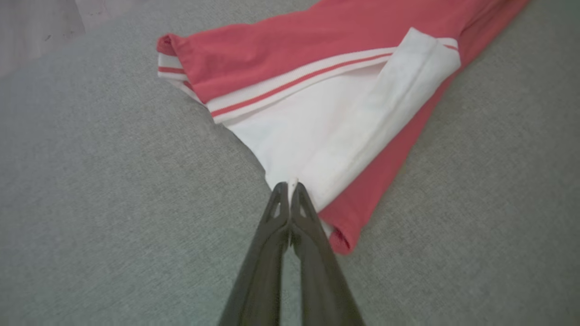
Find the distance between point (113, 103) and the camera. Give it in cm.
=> Estimated at 17.1 centimeters.
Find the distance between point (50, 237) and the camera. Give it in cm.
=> Estimated at 13.5 centimeters.
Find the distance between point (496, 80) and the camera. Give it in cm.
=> Estimated at 15.9 centimeters.
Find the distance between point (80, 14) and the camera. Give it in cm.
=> Estimated at 85.6 centimeters.
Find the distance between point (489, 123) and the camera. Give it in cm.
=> Estimated at 14.8 centimeters.
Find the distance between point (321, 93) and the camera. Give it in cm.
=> Estimated at 14.2 centimeters.
